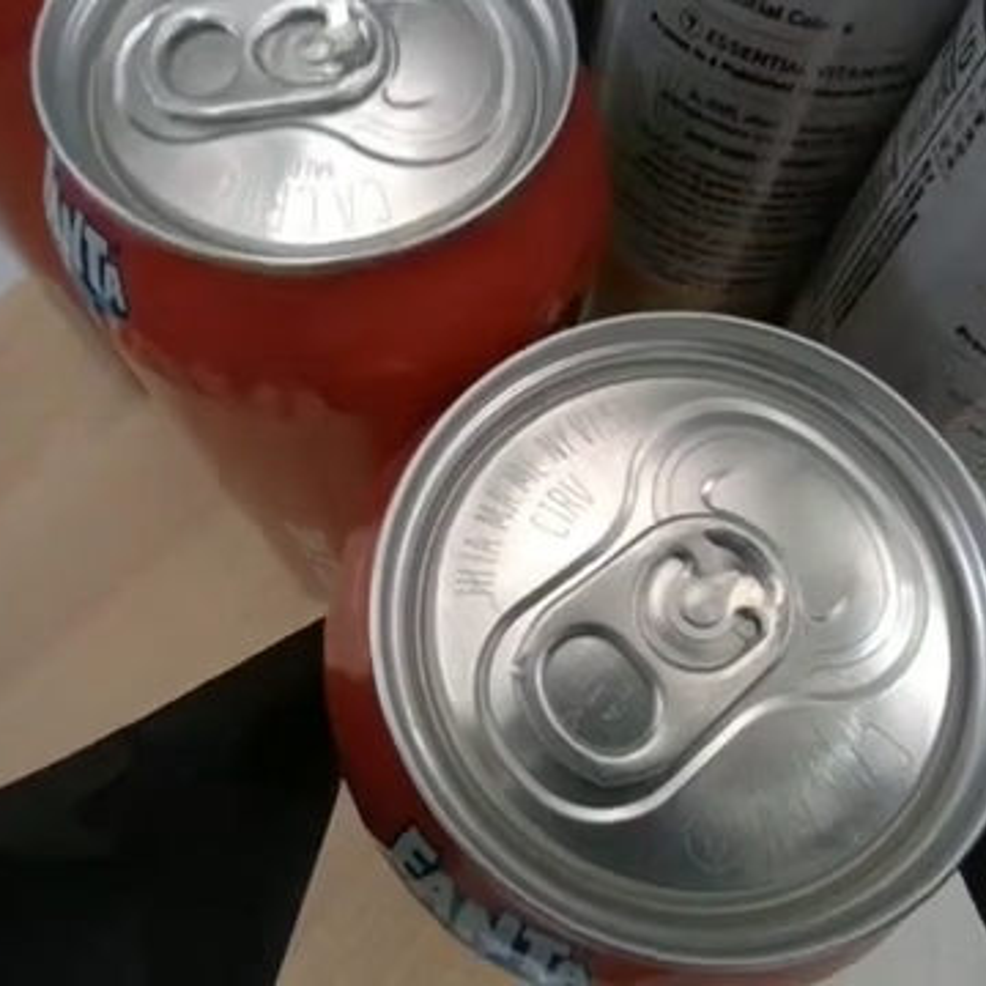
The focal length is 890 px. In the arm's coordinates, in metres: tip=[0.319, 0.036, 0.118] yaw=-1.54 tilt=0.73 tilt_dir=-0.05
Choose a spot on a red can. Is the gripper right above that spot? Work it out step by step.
Red can: at (705, 645)
Spot straight below the gripper: (616, 656)
Offset right in the picture ≈ 0.002 m
Offset up in the picture ≈ -0.007 m
Picture right, in the arm's axes = (cos(yaw), sin(yaw)) = (cos(-1.54), sin(-1.54)) = (0.031, -1.000)
Picture up, in the arm's axes = (-sin(yaw), cos(yaw)) = (1.000, 0.031)
Move = offset right * picture right + offset up * picture up = 0.002 * (0.031, -1.000) + (-0.007) * (1.000, 0.031) = (-0.007, -0.002) m
Target = tip + move = (0.319, 0.036) + (-0.007, -0.002) = (0.312, 0.034) m
Length of the move = sqrt((-0.007)^2 + (-0.002)^2) = 0.007 m
Lined up (within 0.02 m)? 0.007 < 0.02, so yes
